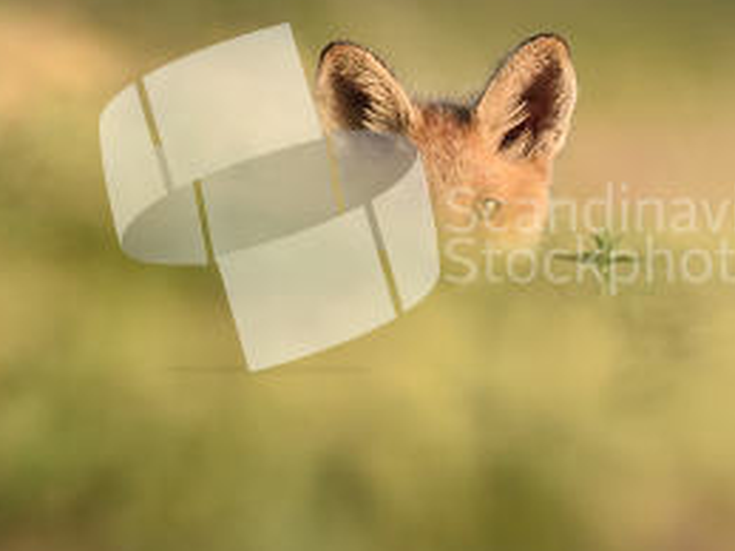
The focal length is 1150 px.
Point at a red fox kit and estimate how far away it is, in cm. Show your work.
Pixel: (466, 134)
Edges: (319, 80), (551, 163)
Span in the image = √((551 − 319)² + (163 − 80)²) = 246 px
True span ≈ 13.0 cm
Depth = focal length × true span / span in the image = 1150 × 13.0 / 246 = 60.8 cm
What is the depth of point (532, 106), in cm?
60.7
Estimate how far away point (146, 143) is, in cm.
49.7
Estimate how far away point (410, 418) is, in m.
0.460
